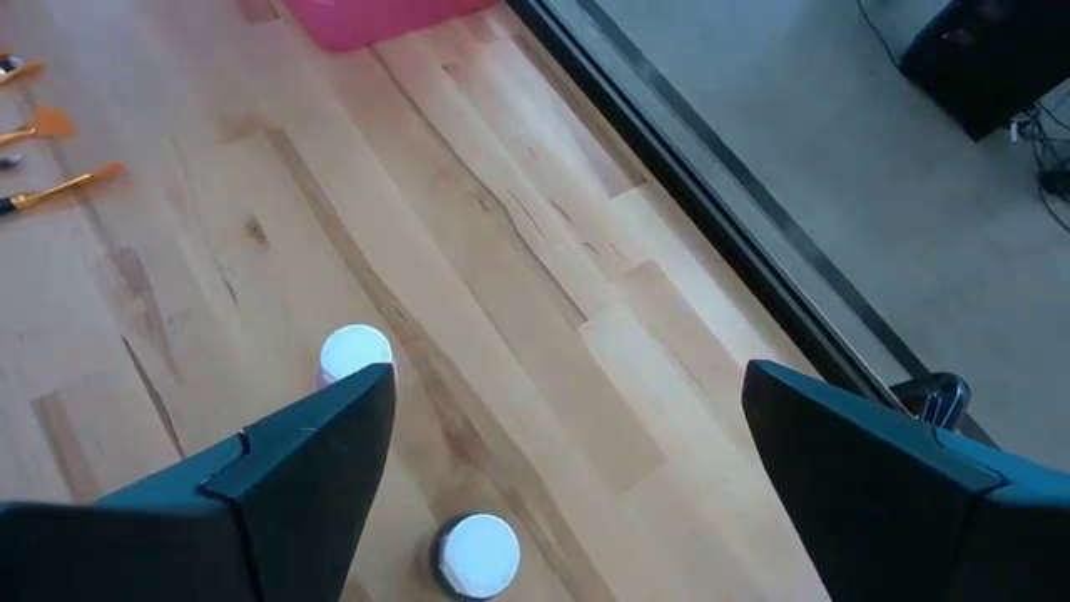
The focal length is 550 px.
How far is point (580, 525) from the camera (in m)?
0.298
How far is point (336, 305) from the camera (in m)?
0.318
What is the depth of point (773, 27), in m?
2.106
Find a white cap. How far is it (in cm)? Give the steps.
Pixel: (480, 545)
Edge pixels: (442, 556), (519, 556)
Span in pixels = 519 - 442 = 77 px
True span ~ 2.7 cm
Depth = focal length * true span / span in pixels = 550 * 2.7 / 77 = 19.3 cm
